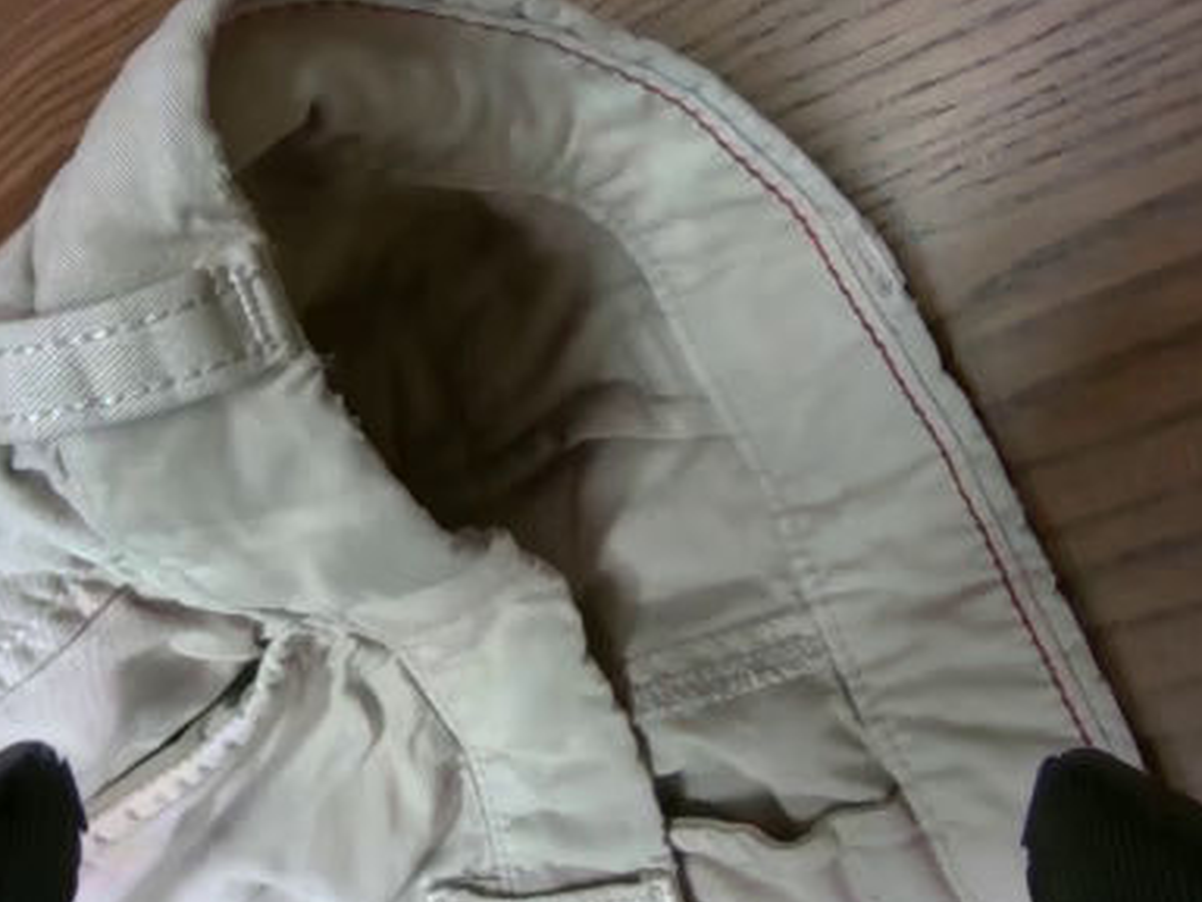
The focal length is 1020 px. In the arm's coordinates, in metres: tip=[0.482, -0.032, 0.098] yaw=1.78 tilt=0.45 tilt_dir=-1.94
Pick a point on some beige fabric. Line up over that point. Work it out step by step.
Beige fabric: pixel (646, 587)
Going straight down, the gripper lands at: (740, 547)
Gap right in the image ≈ -0.015 m
Gap up in the image ≈ -0.008 m
Image right, in the arm's axes = (cos(yaw), sin(yaw)) = (cos(1.78), sin(1.78)) = (-0.208, 0.978)
Image up, in the arm's axes = (-sin(yaw), cos(yaw)) = (-0.978, -0.208)
Move = gap right × image right + gap up × image up = -0.015 × (-0.208, 0.978) + (-0.008) × (-0.978, -0.208) = (0.011, -0.013) m
Target = tip + move = (0.482, -0.032) + (0.011, -0.013) = (0.493, -0.045) m
Distance to move = √(0.011² + (-0.013)²) = 0.017 m
Lined up already (within 0.02 m)? 0.017 < 0.02, so yes
